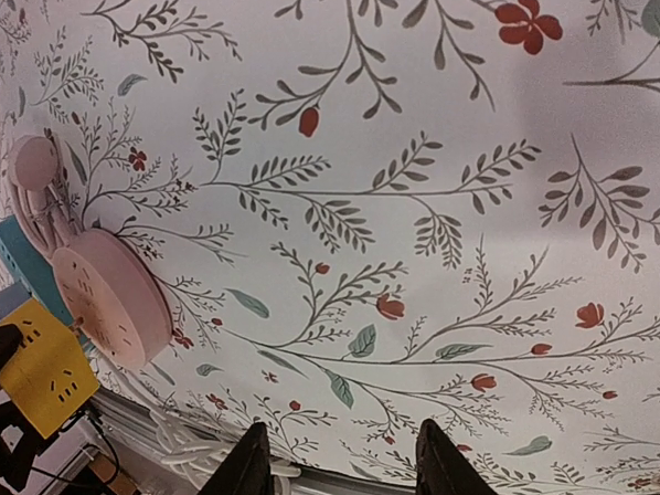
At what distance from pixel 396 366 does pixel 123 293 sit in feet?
0.52

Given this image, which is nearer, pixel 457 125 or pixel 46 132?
pixel 457 125

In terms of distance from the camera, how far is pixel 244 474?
68 mm

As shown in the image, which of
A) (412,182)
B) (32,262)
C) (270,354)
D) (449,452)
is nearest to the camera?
(449,452)

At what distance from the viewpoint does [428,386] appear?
166 millimetres

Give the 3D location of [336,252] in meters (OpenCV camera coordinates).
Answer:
(0.002, 0.002, 0.151)

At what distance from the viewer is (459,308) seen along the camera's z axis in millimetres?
139

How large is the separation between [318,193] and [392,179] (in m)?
0.03

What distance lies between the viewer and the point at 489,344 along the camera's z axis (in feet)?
0.46

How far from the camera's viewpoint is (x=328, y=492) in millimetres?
274

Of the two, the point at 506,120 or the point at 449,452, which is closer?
the point at 449,452

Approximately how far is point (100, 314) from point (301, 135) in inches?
7.19

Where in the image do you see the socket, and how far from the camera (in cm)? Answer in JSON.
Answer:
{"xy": [110, 296], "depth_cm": 19.7}

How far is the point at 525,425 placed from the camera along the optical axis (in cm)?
15.5

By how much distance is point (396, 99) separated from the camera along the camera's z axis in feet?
0.37

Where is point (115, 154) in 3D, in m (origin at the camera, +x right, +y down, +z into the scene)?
(-0.118, -0.051, 0.179)

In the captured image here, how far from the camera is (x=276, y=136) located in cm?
13.6

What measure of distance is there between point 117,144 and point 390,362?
0.18 metres
